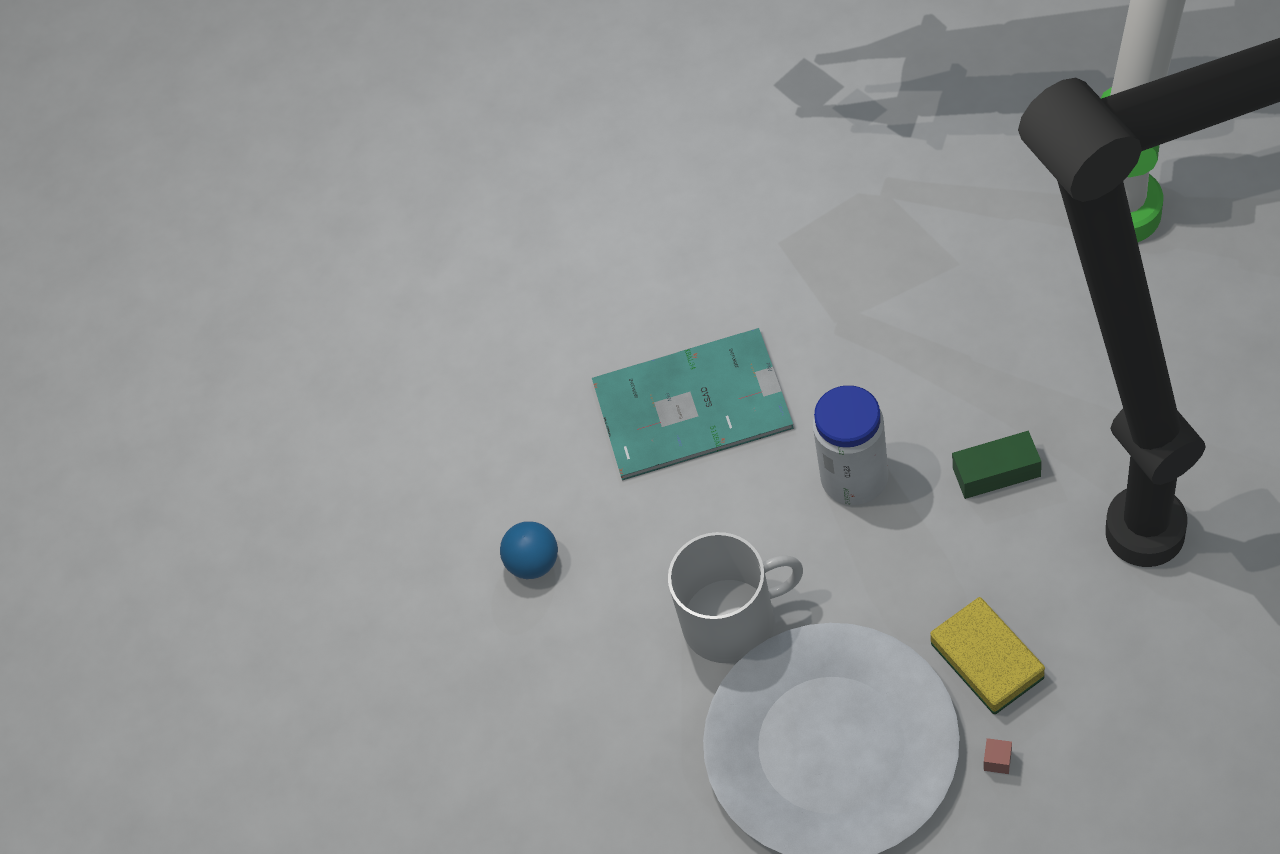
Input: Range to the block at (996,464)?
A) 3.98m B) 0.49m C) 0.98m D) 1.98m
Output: D
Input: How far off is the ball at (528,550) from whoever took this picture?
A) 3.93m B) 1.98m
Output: B
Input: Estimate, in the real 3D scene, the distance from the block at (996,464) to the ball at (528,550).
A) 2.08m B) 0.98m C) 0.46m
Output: C
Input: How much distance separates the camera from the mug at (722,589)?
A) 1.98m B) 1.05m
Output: A
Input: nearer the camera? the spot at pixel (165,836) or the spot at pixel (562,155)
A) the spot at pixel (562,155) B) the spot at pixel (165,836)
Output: B
